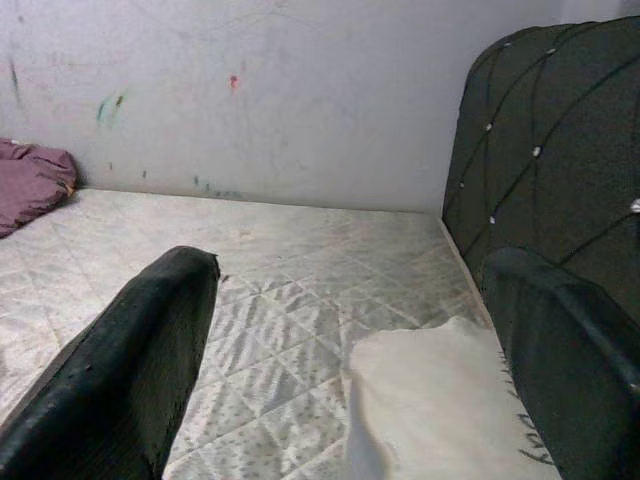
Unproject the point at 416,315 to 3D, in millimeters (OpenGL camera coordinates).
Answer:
(203, -163, -846)

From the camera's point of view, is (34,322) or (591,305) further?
(34,322)

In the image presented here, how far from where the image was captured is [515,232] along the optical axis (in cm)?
77.4

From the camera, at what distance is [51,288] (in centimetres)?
88.3

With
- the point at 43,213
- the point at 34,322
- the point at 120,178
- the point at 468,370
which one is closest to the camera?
the point at 468,370

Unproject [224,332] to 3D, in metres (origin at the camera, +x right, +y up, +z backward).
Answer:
(-0.178, -0.182, -0.778)

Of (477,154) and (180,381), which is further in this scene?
(477,154)

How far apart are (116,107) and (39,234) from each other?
47.8cm

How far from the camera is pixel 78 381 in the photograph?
55 millimetres

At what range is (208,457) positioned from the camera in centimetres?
54.9

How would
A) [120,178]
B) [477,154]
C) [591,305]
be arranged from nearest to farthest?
1. [591,305]
2. [477,154]
3. [120,178]

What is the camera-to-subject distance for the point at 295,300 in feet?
2.877

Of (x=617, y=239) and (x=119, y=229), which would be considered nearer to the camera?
(x=617, y=239)

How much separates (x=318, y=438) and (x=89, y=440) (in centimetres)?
59.5

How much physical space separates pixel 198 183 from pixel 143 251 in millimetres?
425

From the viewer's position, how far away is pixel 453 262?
1.043 metres

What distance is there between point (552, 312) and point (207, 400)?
0.644 metres

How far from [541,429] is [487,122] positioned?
0.999 metres

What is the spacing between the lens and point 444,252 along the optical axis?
1091 millimetres

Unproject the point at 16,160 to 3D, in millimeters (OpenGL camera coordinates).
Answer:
(-985, 248, -1340)

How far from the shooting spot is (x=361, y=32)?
115.0cm

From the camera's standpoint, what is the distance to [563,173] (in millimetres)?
628

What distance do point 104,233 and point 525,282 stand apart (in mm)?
1213
